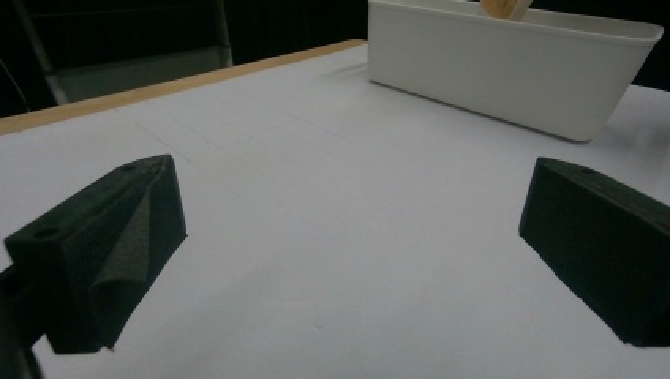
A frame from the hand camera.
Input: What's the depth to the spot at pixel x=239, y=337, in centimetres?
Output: 15.7 centimetres from the camera.
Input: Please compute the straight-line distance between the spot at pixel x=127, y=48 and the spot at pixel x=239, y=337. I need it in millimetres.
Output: Roughly 1758 millimetres.
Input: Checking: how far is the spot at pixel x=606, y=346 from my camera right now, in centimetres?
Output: Around 16.0 centimetres.
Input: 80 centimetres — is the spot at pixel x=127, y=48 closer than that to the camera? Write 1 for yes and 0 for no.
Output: 0
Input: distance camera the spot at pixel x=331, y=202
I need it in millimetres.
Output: Somewhere near 242 millimetres.
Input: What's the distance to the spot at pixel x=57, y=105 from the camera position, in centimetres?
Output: Roughly 138.7 centimetres.
